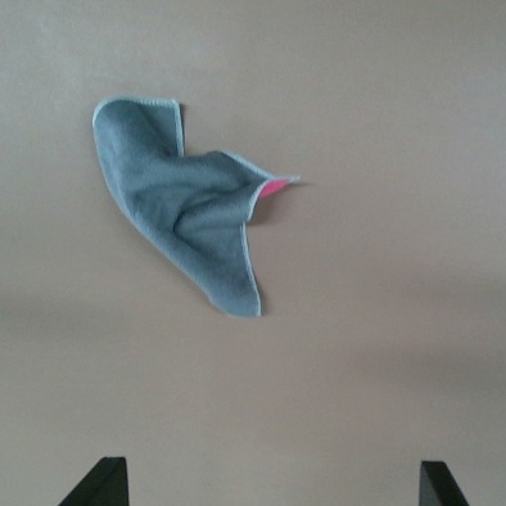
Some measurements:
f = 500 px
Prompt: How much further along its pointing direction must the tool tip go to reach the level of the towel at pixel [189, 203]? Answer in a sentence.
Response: In the pointing direction, the distance still to close between the jaws and the towel is 37.2 centimeters.

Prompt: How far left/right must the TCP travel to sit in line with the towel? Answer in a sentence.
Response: Centering the tool tip on the towel calls for a sideways translation of 11.3 centimeters left.

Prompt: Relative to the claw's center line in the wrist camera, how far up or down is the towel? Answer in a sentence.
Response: Measured in the wrist cam image, the towel's vertical distance from the end effector's aim line is 10.8 centimeters up.

